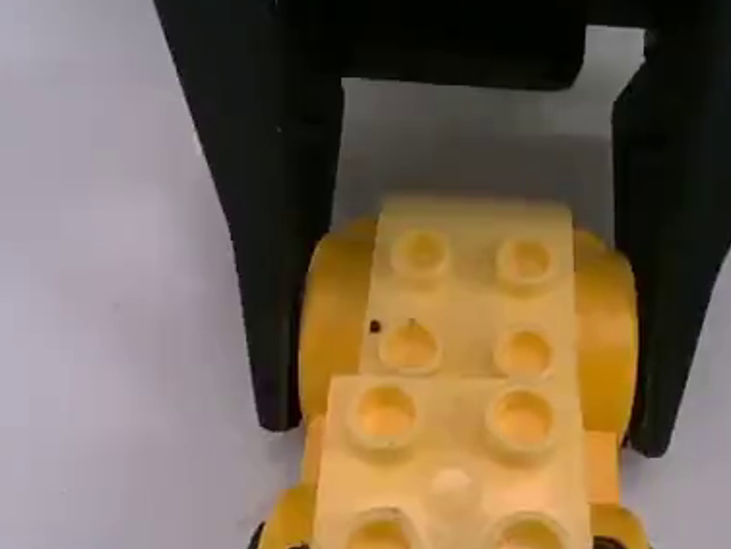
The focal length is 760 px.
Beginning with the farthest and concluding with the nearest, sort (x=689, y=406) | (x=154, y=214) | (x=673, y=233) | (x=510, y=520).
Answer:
(x=154, y=214)
(x=689, y=406)
(x=673, y=233)
(x=510, y=520)

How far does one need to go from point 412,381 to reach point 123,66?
144mm

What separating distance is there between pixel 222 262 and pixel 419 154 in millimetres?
53

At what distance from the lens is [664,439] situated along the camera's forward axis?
0.416ft

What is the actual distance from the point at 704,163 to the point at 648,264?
0.069ft

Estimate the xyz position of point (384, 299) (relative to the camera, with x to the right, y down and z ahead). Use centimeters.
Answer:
(0.3, 0.4, 11.4)

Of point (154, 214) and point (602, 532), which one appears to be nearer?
point (602, 532)

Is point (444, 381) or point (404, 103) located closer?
point (444, 381)

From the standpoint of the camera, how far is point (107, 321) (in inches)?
6.46

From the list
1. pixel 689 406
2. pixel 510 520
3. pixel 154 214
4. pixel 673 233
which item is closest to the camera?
pixel 510 520

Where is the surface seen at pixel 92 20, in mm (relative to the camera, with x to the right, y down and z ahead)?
(-73, -68, 216)

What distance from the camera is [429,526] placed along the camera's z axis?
0.290 ft

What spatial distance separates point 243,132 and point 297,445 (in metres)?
0.062

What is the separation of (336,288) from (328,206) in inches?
1.19

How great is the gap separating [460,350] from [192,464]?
6.4 cm

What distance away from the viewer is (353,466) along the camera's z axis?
93 mm

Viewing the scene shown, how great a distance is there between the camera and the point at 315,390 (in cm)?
12.4

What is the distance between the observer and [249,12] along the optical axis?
110mm

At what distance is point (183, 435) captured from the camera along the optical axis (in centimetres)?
14.9

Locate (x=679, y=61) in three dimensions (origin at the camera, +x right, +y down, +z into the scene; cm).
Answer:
(5.0, -3.4, 11.7)

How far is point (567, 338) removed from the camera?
0.358 feet

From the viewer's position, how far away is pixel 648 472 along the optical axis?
0.450ft

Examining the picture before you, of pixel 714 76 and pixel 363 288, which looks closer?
pixel 714 76
